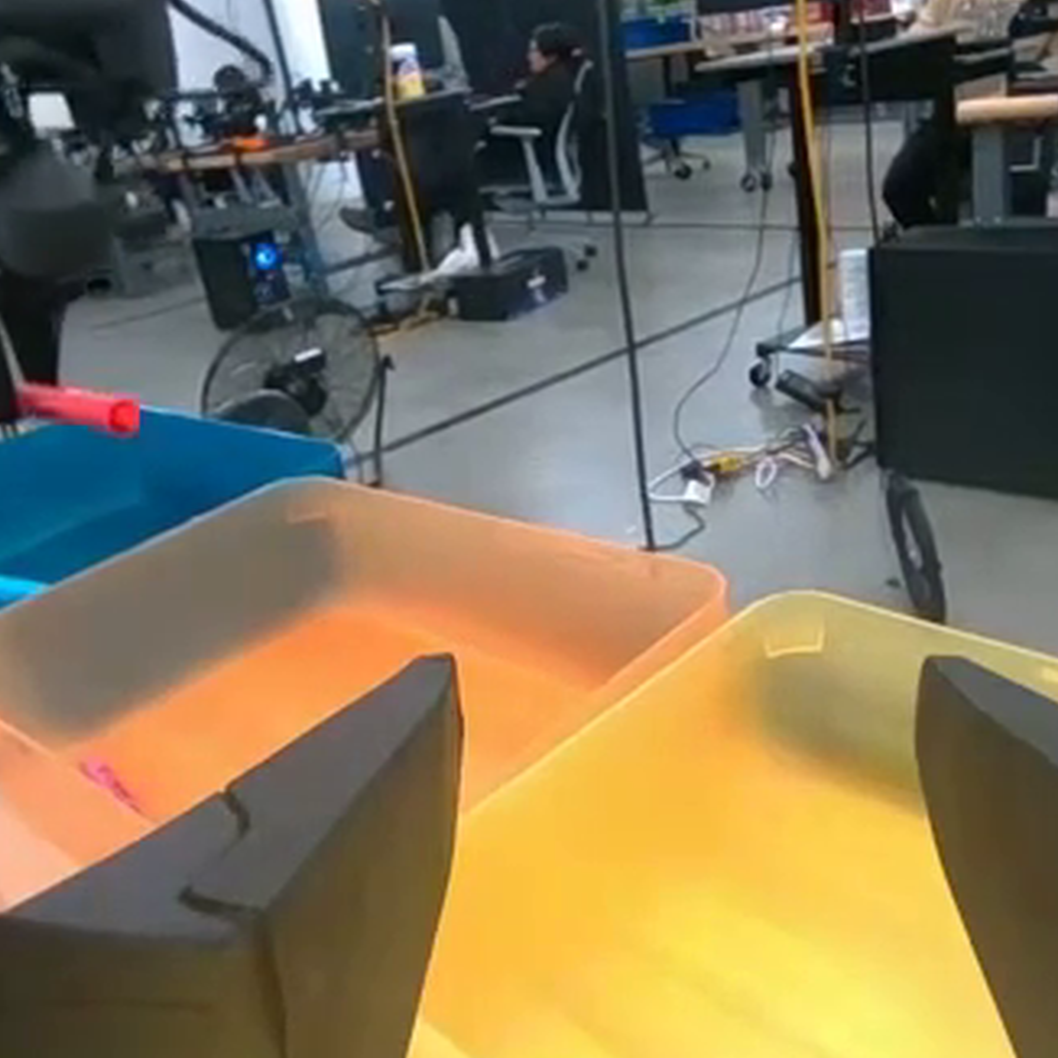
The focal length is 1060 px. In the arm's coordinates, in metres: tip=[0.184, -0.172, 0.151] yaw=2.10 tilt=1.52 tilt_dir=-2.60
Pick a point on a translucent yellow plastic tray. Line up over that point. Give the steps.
Translucent yellow plastic tray: at (705, 942)
Spot straight below the gripper: below the picture
Offset right in the picture ~ -0.001 m
Offset up in the picture ~ 0.134 m
Picture right, in the arm's axes = (cos(yaw), sin(yaw)) = (cos(2.10), sin(2.10)) = (-0.505, 0.863)
Picture up, in the arm's axes = (-sin(yaw), cos(yaw)) = (-0.863, -0.505)
Move = offset right * picture right + offset up * picture up = -0.001 * (-0.505, 0.863) + 0.134 * (-0.863, -0.505) = (-0.115, -0.069) m
New position = tip + move = (0.184, -0.172) + (-0.115, -0.069) = (0.069, -0.241) m
Length of the move = sqrt((-0.115)**2 + (-0.069)**2) = 0.134 m
Lined up to begin with (within 0.02 m)? 0.134 >= 0.02, so no
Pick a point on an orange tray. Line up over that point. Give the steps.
Orange tray: at (157, 673)
Spot straight below the gripper: below the picture
Offset right in the picture ~ -0.227 m
Offset up in the picture ~ 0.303 m
Picture right, in the arm's axes = (cos(yaw), sin(yaw)) = (cos(2.10), sin(2.10)) = (-0.505, 0.863)
Picture up, in the arm's axes = (-sin(yaw), cos(yaw)) = (-0.863, -0.505)
Move = offset right * picture right + offset up * picture up = -0.227 * (-0.505, 0.863) + 0.303 * (-0.863, -0.505) = (-0.147, -0.349) m
New position = tip + move = (0.184, -0.172) + (-0.147, -0.349) = (0.037, -0.521) m
Length of the move = sqrt((-0.147)**2 + (-0.349)**2) = 0.379 m
Lined up to begin with (within 0.02 m)? 0.379 >= 0.02, so no
